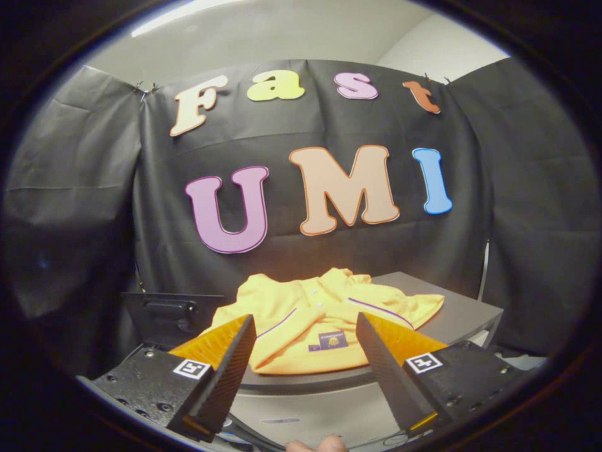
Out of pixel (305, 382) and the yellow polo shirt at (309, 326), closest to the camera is pixel (305, 382).
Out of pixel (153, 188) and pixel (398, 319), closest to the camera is pixel (398, 319).
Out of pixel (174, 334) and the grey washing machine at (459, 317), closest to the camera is the grey washing machine at (459, 317).
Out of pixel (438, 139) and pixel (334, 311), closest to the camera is pixel (334, 311).
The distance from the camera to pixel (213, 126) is 603 millimetres.
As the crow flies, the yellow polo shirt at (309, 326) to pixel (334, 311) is 40 millimetres.
